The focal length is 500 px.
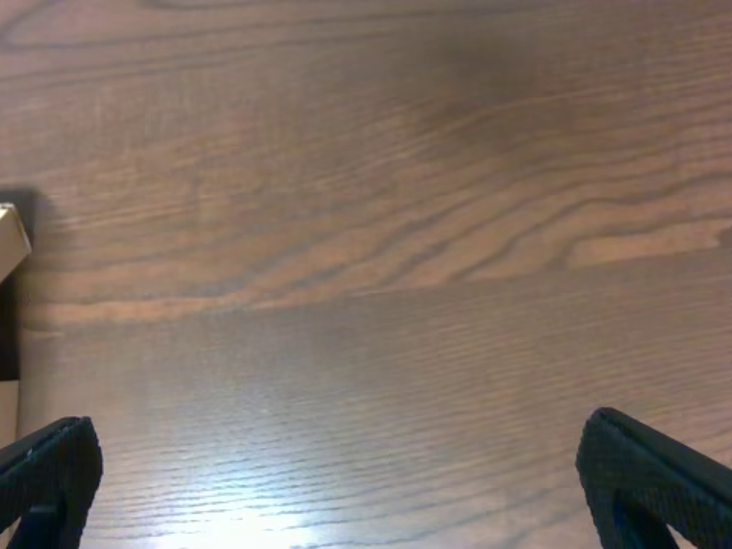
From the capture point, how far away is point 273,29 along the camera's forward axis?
1.224 feet

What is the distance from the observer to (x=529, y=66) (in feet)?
1.19

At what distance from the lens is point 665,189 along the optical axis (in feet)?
1.14

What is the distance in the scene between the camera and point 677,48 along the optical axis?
0.36 meters

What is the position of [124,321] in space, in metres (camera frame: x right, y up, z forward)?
(-0.178, -0.034, 0.352)

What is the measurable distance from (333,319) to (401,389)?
0.07m

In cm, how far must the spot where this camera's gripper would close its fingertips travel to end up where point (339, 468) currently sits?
26.0

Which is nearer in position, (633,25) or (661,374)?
(661,374)

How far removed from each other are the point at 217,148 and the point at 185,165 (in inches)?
1.08

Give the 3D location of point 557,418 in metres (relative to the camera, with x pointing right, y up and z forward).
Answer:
(0.126, -0.095, 0.334)

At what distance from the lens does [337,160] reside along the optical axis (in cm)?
36.0

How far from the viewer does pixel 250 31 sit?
374mm

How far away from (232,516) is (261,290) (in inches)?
6.16

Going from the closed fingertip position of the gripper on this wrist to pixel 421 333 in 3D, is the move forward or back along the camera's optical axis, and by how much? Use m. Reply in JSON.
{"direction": "forward", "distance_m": 0.249}

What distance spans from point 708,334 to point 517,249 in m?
0.13

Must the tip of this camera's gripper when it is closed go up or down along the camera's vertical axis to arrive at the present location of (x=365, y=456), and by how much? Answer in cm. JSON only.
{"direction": "down", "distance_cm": 8.9}

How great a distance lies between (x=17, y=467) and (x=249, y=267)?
11.30 inches

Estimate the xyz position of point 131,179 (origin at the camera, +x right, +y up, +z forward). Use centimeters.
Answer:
(-17.8, 7.2, 36.4)

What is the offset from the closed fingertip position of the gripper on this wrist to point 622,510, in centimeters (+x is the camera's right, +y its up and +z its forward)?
(5.0, -0.5, -0.9)

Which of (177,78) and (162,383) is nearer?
(162,383)

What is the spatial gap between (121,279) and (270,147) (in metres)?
0.15

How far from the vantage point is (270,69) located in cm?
36.9

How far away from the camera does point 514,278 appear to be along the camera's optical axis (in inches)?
13.61

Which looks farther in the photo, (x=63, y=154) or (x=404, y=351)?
(x=63, y=154)

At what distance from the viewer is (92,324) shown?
1.157 feet
